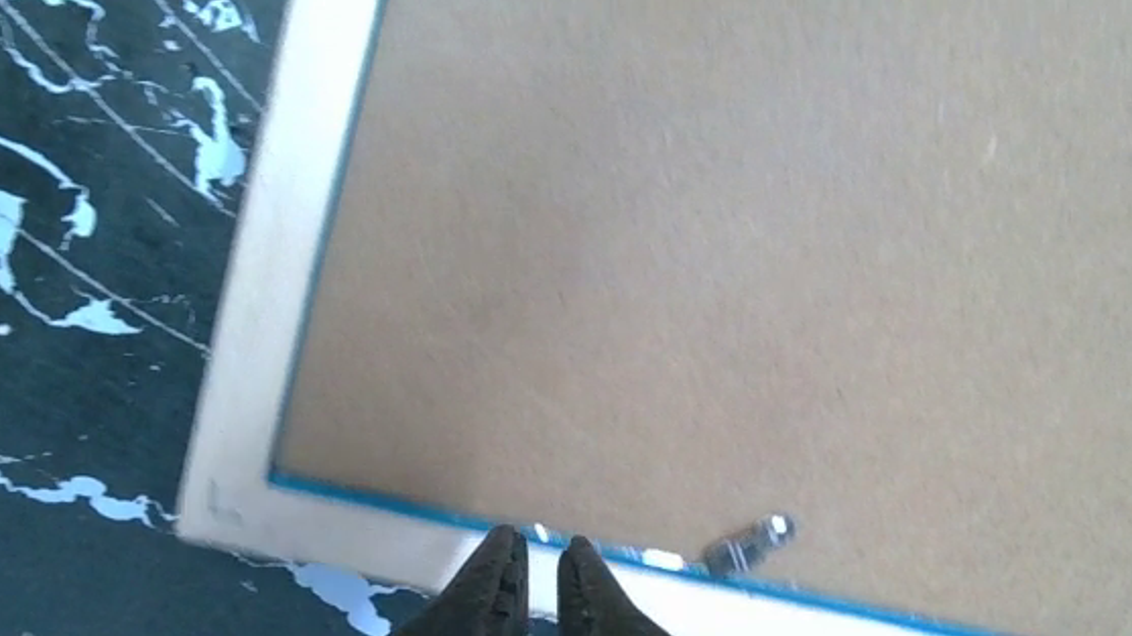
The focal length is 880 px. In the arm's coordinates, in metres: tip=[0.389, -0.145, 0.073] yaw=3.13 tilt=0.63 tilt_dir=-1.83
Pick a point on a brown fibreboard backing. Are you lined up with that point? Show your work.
Brown fibreboard backing: at (901, 244)
Where the gripper would land if it went straight down: (505, 465)
Offset right in the image ≈ 0.093 m
Offset up in the image ≈ 0.047 m
Image right, in the arm's axes = (cos(yaw), sin(yaw)) = (cos(3.13), sin(3.13)) = (-1.000, 0.012)
Image up, in the arm's axes = (-sin(yaw), cos(yaw)) = (-0.012, -1.000)
Move = offset right * image right + offset up * image up = 0.093 * (-1.000, 0.012) + 0.047 * (-0.012, -1.000) = (-0.094, -0.046) m
New position = tip + move = (0.389, -0.145) + (-0.094, -0.046) = (0.295, -0.191) m
Length of the move = sqrt((-0.094)^2 + (-0.046)^2) = 0.105 m
Lined up (within 0.02 m)? 0.105 >= 0.02, so no
